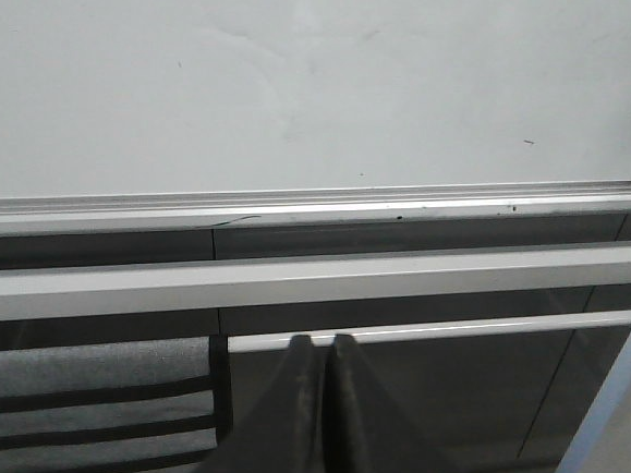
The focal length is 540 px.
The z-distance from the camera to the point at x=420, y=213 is 28.4 cm.
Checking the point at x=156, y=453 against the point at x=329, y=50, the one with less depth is the point at x=329, y=50.
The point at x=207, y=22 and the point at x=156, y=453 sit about 28.9 cm from each other.
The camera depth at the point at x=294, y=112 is 24.5 cm.
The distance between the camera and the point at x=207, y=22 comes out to 21.7 cm.
